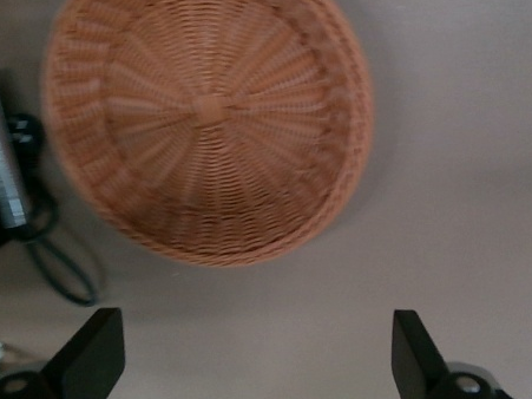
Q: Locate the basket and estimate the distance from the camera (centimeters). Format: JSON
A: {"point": [208, 97], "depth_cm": 43.6}
